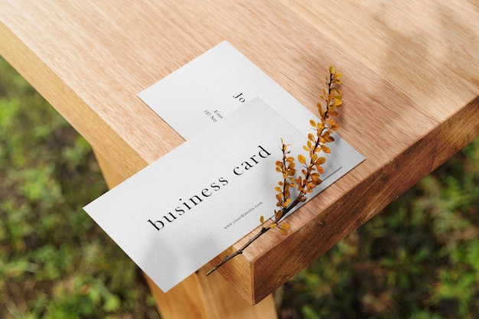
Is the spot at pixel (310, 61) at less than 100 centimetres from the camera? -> yes
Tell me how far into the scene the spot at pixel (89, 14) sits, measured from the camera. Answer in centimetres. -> 45.6 centimetres
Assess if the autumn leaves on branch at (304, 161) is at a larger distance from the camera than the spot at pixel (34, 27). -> no
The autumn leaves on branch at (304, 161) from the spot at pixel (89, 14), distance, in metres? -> 0.135 metres
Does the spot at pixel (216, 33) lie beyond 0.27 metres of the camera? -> yes
